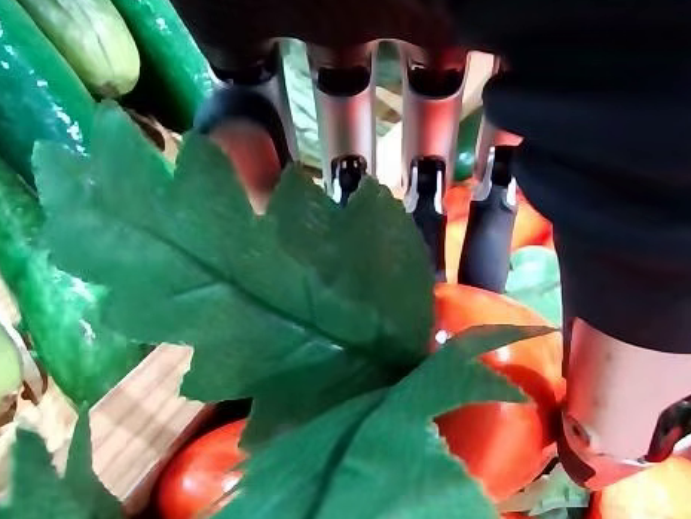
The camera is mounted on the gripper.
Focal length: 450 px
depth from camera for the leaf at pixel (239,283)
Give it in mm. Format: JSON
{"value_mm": 95}
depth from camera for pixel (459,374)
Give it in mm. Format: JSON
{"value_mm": 80}
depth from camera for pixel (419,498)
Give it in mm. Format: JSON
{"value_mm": 42}
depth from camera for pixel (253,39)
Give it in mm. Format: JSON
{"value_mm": 85}
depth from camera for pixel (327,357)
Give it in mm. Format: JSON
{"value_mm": 95}
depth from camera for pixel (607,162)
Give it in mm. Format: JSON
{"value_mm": 52}
